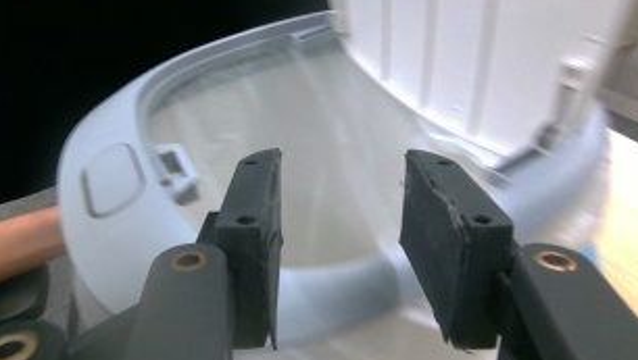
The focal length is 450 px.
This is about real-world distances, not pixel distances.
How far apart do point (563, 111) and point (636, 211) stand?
0.370 m

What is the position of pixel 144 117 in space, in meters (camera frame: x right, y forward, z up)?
(-0.079, 0.201, 0.028)

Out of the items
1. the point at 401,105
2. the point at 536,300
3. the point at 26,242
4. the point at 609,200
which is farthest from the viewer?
the point at 609,200

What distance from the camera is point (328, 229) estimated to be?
29.9 centimetres

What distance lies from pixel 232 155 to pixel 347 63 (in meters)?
0.087

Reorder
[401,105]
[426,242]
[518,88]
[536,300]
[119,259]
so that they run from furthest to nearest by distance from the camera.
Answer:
1. [401,105]
2. [518,88]
3. [119,259]
4. [426,242]
5. [536,300]

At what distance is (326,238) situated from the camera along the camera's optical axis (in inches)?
11.83

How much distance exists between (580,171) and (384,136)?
129 mm

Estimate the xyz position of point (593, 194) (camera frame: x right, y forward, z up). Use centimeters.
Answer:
(9.0, 15.2, -0.5)

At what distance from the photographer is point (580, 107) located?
154mm

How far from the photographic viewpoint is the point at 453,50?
0.194 metres

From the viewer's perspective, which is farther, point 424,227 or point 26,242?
point 26,242

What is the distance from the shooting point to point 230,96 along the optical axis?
25.9 cm

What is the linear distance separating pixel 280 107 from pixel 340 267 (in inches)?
6.51

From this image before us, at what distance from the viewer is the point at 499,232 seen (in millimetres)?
76

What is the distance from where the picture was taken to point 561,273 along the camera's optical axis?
0.225ft

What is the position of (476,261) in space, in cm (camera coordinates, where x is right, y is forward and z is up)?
(2.6, 7.8, -1.4)

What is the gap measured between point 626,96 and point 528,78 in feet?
6.211

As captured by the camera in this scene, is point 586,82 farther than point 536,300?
Yes

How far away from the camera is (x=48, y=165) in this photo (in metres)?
1.256

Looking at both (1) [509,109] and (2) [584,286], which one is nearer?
(2) [584,286]

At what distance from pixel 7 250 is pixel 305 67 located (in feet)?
1.074

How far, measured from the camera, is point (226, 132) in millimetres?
261
